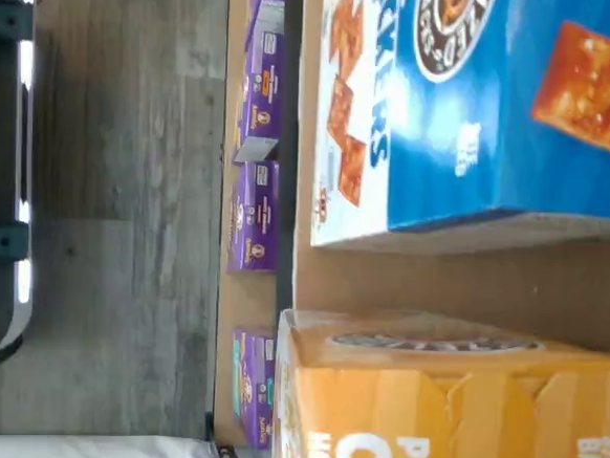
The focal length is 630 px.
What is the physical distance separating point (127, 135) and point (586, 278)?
825 mm

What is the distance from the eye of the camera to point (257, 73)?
815 millimetres

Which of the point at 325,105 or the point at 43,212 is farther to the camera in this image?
the point at 43,212

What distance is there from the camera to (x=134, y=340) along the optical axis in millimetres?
1019

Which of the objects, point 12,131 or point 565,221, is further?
point 12,131

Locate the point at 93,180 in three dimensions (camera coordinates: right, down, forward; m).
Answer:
(-0.340, -0.077, 1.026)

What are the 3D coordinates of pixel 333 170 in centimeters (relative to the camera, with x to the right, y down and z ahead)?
(1.4, -2.8, 30.5)

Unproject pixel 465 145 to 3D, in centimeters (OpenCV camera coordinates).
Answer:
(4.2, -2.2, 16.7)

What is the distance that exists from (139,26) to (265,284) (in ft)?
1.560

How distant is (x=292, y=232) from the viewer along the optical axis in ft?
1.220

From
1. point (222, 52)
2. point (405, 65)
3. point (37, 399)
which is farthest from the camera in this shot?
point (222, 52)

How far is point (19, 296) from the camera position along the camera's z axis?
2.289 feet

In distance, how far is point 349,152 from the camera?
0.278m

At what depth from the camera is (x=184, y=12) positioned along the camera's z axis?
1.078 meters

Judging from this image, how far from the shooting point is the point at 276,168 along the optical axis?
81.7cm

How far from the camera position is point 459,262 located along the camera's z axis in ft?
1.201

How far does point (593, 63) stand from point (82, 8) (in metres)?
1.045

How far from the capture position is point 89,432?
0.993 metres

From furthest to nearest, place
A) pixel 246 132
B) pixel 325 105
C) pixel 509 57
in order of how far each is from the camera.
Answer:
pixel 246 132 → pixel 325 105 → pixel 509 57

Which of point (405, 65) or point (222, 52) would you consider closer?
point (405, 65)

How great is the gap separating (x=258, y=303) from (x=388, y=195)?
78.6 centimetres

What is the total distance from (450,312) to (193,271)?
73.4 centimetres

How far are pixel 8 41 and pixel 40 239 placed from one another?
15.55 inches
